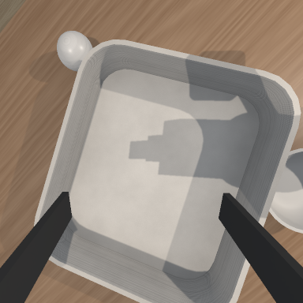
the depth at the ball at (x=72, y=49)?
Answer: 160 mm
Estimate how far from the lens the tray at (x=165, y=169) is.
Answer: 190 mm
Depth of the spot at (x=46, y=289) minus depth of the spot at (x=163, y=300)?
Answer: 47 mm
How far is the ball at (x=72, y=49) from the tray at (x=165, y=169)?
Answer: 164 mm
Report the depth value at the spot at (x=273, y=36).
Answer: 188 mm
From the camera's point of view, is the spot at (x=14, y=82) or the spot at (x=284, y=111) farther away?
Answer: the spot at (x=14, y=82)
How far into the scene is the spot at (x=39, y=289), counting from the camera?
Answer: 199 mm
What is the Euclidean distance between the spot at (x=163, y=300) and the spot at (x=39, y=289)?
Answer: 172 mm
